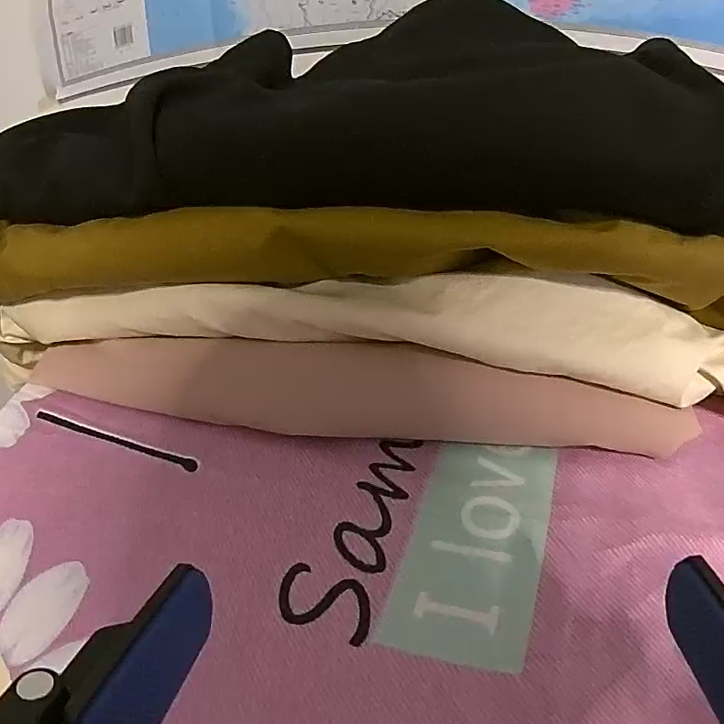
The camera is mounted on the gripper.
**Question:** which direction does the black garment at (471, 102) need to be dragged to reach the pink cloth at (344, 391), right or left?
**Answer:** left

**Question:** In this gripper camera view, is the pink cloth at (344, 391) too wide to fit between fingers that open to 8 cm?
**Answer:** no

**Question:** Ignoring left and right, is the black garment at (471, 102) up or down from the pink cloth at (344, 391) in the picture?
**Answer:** up

